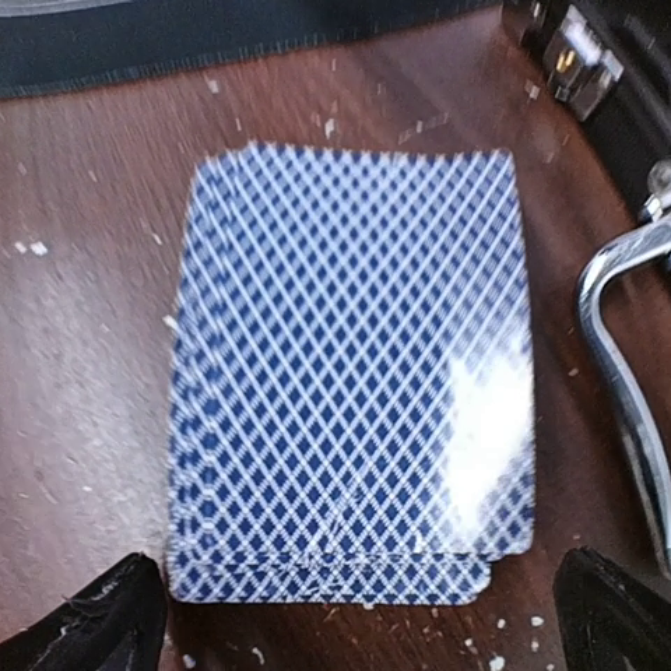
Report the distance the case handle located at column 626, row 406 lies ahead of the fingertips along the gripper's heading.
0.026 meters along the approach axis.

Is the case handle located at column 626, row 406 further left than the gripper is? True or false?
False.

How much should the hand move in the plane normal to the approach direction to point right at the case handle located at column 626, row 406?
Shift 0.067 meters right and 0.028 meters up.

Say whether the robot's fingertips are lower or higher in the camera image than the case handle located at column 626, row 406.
In the camera image, the robot's fingertips appear lower than the case handle located at column 626, row 406.

